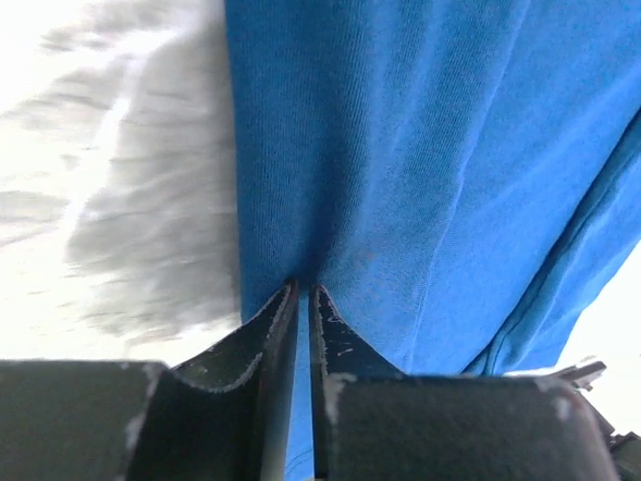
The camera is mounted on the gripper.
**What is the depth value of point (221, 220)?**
about 11.9 cm

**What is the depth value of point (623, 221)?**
about 25.1 cm

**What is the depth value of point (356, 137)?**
about 12.0 cm

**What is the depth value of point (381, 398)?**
about 3.2 cm

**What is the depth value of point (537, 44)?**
about 13.8 cm

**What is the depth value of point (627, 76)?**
about 16.8 cm

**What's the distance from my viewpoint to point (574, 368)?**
about 48.9 cm

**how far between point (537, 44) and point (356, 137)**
about 7.2 cm

